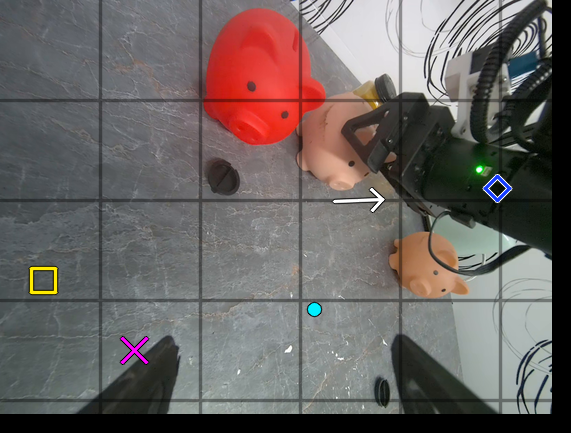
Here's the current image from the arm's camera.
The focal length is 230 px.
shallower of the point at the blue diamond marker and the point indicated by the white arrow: The point at the blue diamond marker
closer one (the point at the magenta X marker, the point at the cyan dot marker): The point at the magenta X marker
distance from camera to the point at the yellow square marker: 15 cm
